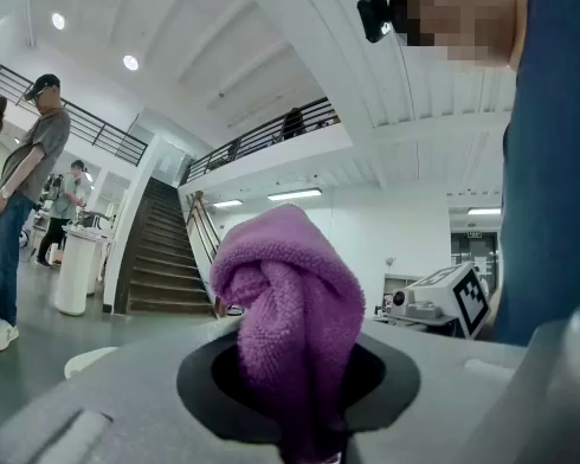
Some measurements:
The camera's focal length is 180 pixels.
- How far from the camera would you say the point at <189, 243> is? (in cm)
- 347.9 cm.
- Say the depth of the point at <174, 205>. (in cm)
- Roughly 429.0 cm from the viewpoint.
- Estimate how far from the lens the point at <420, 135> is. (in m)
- Roughly 1.468 m.
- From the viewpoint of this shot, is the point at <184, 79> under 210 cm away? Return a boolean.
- false
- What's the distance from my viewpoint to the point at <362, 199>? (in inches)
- Somewhere near 115.0 in.
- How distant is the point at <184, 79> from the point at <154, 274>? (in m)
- 6.169 m or so.
